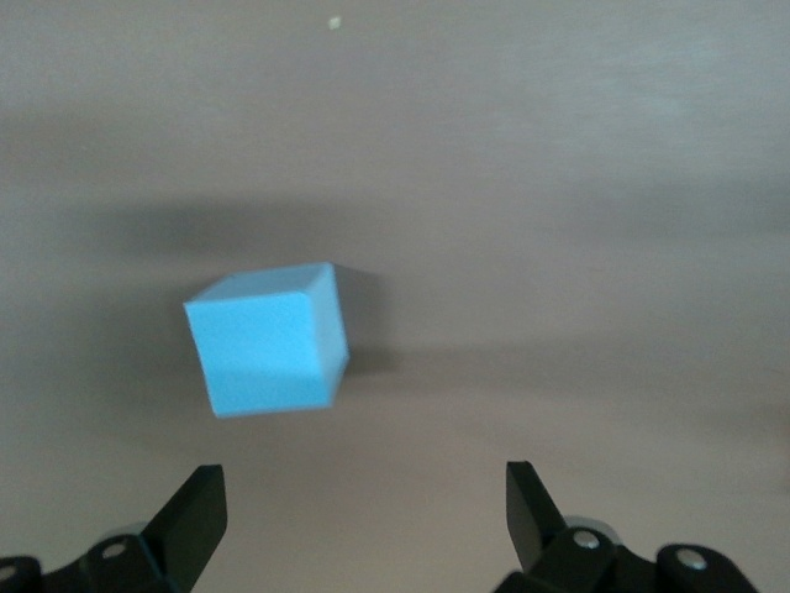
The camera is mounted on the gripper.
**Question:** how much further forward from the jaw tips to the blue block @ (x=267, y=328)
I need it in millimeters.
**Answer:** Roughly 51 mm ahead of the tips.

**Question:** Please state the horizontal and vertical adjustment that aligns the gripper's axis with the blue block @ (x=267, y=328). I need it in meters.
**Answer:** Go 0.046 m left and 0.041 m up.

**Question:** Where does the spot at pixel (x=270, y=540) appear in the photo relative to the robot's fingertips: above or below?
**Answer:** The spot at pixel (x=270, y=540) appears below the robot's fingertips in the photo.

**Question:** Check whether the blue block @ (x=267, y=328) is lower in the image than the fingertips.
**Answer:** No.

